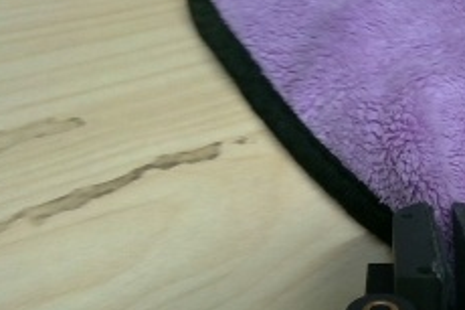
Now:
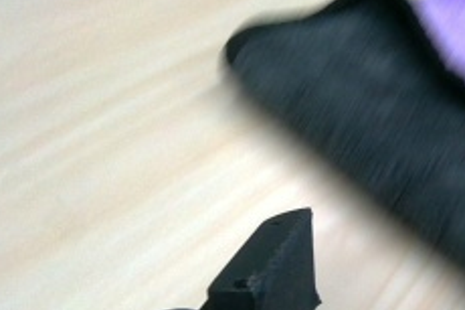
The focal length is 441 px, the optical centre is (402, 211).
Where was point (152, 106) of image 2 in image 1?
out of view
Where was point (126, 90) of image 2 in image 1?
out of view
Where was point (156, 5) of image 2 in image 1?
out of view
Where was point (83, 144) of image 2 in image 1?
out of view
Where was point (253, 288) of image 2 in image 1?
on the gripper
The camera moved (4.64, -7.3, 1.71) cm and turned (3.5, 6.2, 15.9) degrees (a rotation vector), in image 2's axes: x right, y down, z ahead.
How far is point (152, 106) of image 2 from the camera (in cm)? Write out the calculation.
In image 1: out of view, so can't triangulate
Estimated depth ≈ 19.1 cm
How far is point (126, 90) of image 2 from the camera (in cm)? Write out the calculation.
In image 1: out of view, so can't triangulate
Estimated depth ≈ 19.5 cm
